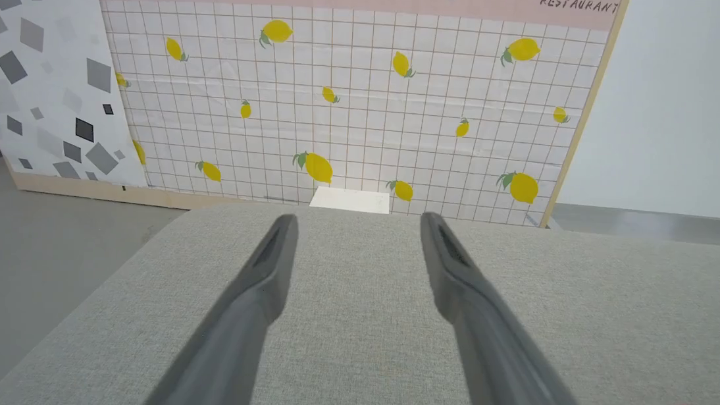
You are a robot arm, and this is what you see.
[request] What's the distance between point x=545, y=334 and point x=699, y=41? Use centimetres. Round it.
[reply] 115 cm.
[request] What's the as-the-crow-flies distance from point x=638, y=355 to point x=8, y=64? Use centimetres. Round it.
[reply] 151 cm.
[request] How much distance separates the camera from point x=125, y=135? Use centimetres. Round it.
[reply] 95 cm.
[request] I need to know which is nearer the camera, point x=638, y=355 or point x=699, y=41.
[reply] Point x=638, y=355.
